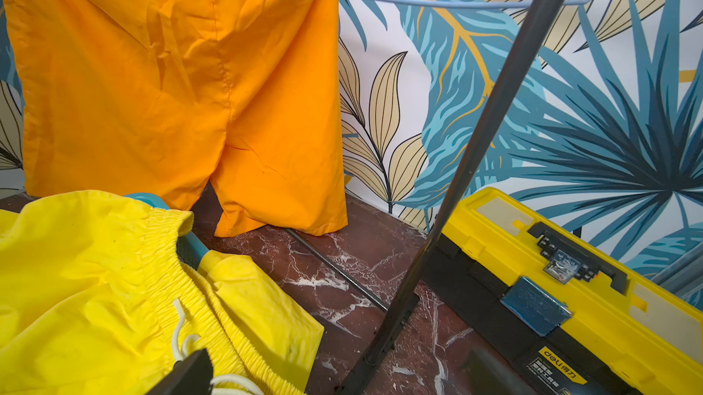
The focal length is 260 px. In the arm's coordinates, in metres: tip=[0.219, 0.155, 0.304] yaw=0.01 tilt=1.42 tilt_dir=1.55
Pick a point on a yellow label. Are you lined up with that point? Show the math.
Yellow label: pixel (547, 353)
Where the gripper would land if lowered vertically: below the image
Gap right in the image ~ 0.354 m
Gap up in the image ~ 0.154 m
Image right, in the arm's axes = (cos(yaw), sin(yaw)) = (cos(0.01), sin(0.01)) = (1.000, 0.010)
Image up, in the arm's axes = (-sin(yaw), cos(yaw)) = (-0.010, 1.000)
Move = gap right * image right + gap up * image up = 0.354 * (1.000, 0.010) + 0.154 * (-0.010, 1.000) = (0.352, 0.158) m
Goal = tip + move = (0.219, 0.155) + (0.352, 0.158) = (0.571, 0.313) m
Distance to move = sqrt(0.352**2 + 0.158**2) = 0.386 m
Lined up (within 0.02 m)? 0.386 >= 0.02, so no
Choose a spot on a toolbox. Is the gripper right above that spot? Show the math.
Toolbox: pixel (609, 345)
Where the gripper would land if lowered vertically: below the image
Gap right in the image ~ 0.358 m
Gap up in the image ~ 0.124 m
Image right, in the arm's axes = (cos(yaw), sin(yaw)) = (cos(0.01), sin(0.01)) = (1.000, 0.010)
Image up, in the arm's axes = (-sin(yaw), cos(yaw)) = (-0.010, 1.000)
Move = gap right * image right + gap up * image up = 0.358 * (1.000, 0.010) + 0.124 * (-0.010, 1.000) = (0.357, 0.128) m
Goal = tip + move = (0.219, 0.155) + (0.357, 0.128) = (0.576, 0.283) m
Distance to move = sqrt(0.357**2 + 0.128**2) = 0.379 m
Lined up (within 0.02 m)? 0.379 >= 0.02, so no
